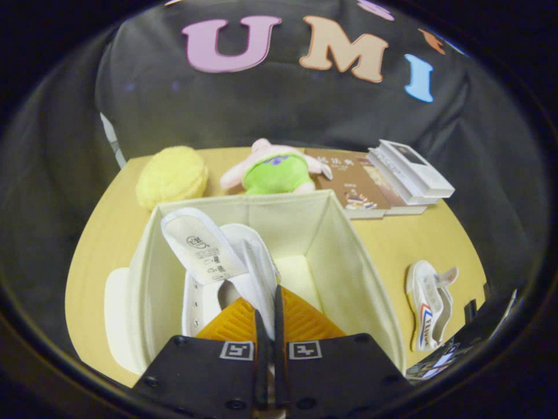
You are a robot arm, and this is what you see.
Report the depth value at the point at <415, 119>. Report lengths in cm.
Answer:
62.5 cm
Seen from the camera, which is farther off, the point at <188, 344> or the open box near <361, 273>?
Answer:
The open box near <361, 273>
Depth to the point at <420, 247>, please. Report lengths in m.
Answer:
0.377 m
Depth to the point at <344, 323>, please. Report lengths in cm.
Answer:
17.7 cm
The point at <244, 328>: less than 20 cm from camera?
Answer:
Yes
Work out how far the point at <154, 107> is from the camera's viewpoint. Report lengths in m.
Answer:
0.478 m
